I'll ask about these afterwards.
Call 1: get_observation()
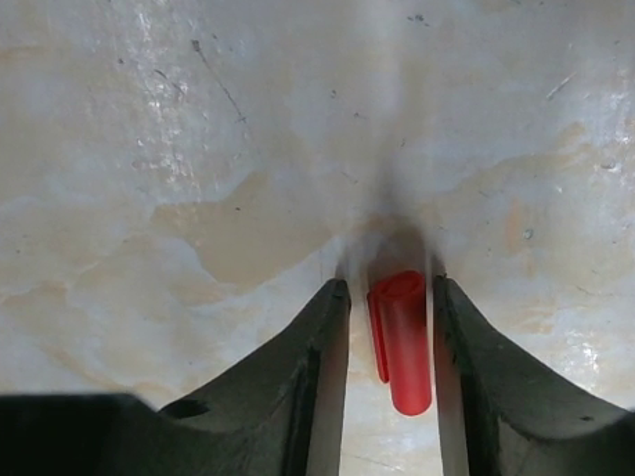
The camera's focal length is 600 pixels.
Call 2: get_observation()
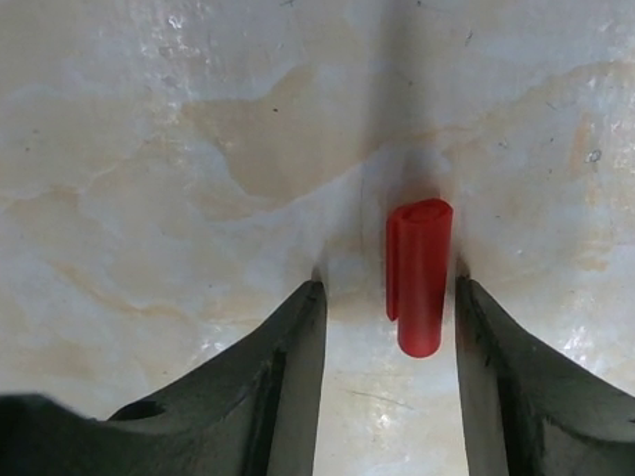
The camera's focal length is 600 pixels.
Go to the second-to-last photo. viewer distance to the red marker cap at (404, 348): 15.2 centimeters
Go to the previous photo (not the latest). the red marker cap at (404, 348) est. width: 1.4 centimeters
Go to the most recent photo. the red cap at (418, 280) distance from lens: 14.0 centimeters
